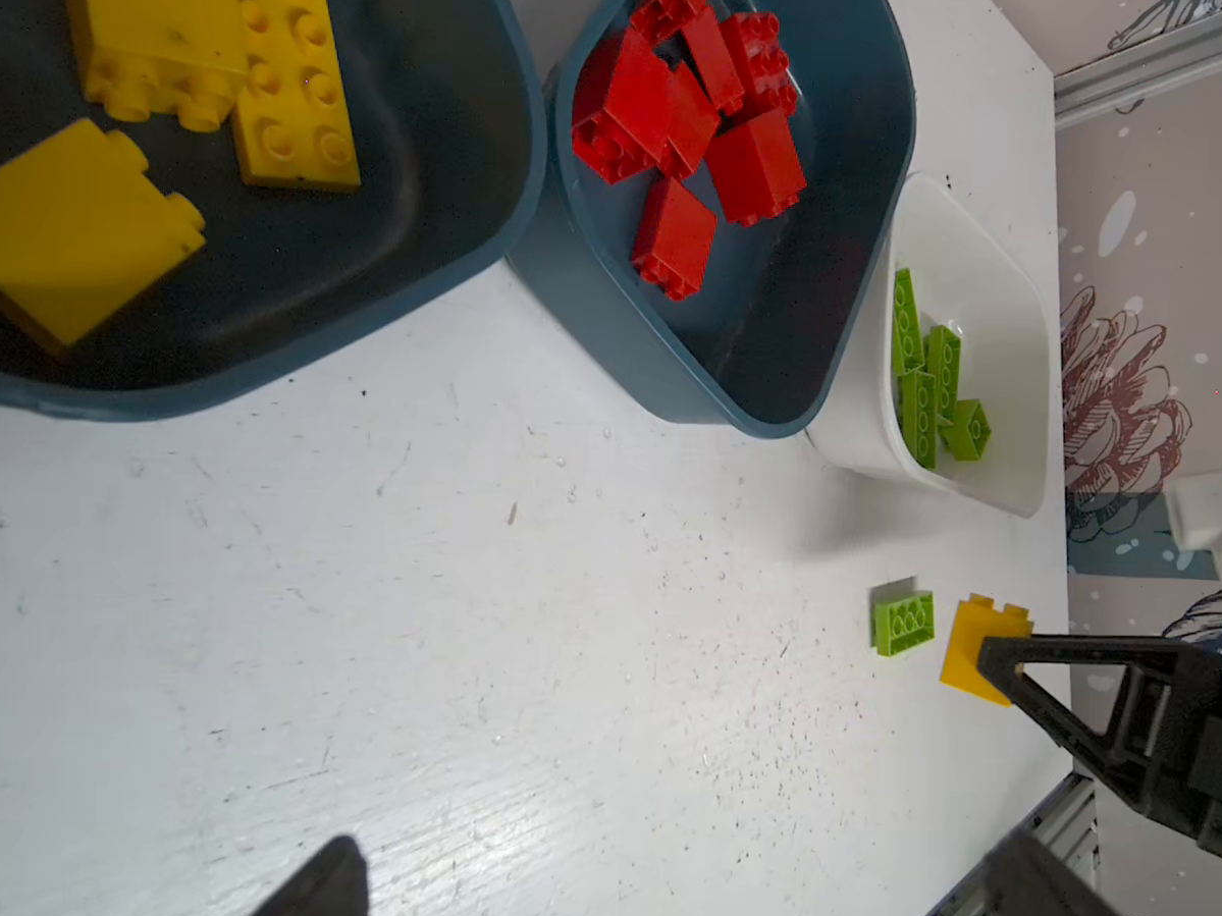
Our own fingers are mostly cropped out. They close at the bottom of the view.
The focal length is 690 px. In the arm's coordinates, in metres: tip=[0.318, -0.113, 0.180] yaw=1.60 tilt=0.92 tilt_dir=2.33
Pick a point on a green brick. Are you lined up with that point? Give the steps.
Green brick: at (901, 622)
Spot straight below the gripper: (287, 690)
Error right in the image ≈ 0.365 m
Error up in the image ≈ -0.007 m (measured parallel to the ground, though from here the point appears above the landing spot)
Image right, in the arm's axes = (cos(yaw), sin(yaw)) = (cos(1.60), sin(1.60)) = (-0.029, 1.000)
Image up, in the arm's axes = (-sin(yaw), cos(yaw)) = (-1.000, -0.029)
Move = error right * image right + error up * image up = 0.365 * (-0.029, 1.000) + (-0.007) * (-1.000, -0.029) = (-0.004, 0.365) m
Target = tip + move = (0.318, -0.113) + (-0.004, 0.365) = (0.314, 0.252) m
Distance to move = sqrt((-0.004)^2 + 0.365^2) = 0.365 m
Lined up (within 0.02 m)? 0.365 >= 0.02, so no
